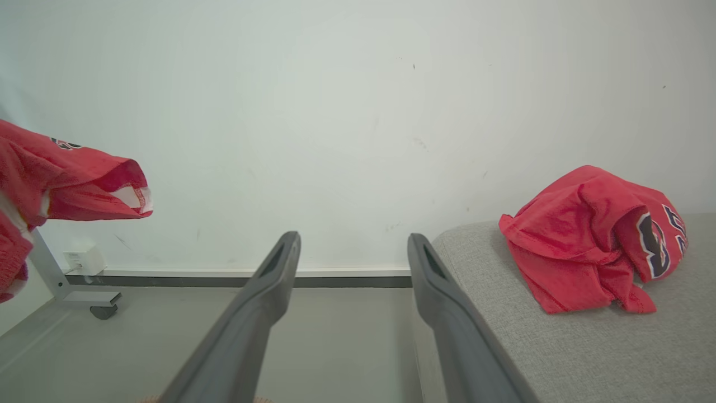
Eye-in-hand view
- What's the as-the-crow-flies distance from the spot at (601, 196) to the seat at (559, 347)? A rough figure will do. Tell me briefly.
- About 14 cm, straight-line.
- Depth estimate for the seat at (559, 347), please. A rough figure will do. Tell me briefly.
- Around 24 cm.
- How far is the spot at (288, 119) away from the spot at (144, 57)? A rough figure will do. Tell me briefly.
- Somewhere around 34 cm.
